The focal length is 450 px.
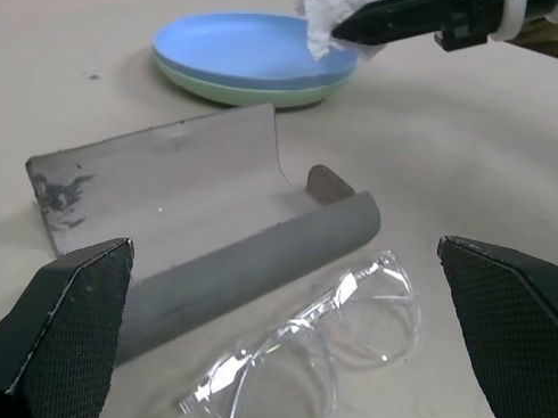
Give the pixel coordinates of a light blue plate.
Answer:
(236, 48)

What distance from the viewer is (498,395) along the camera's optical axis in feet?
0.263

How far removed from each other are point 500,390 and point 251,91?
0.295 meters

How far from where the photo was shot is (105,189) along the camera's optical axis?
0.231 meters

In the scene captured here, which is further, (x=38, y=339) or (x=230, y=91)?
(x=230, y=91)

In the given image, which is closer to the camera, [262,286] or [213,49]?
[262,286]

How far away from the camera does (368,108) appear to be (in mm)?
393

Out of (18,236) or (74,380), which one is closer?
(74,380)

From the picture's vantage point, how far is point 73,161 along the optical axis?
0.712 ft

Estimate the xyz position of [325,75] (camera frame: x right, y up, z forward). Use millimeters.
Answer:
(36, 105, 356)

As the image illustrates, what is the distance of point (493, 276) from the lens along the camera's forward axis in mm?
81

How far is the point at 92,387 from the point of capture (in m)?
0.075

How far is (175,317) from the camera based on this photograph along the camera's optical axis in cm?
18.2

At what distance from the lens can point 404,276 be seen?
24.2 centimetres

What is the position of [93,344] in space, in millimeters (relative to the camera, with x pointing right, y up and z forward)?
(-32, -24, 76)

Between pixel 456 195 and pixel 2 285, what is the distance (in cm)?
27.3

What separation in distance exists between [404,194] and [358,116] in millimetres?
105

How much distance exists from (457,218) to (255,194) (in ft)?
0.415
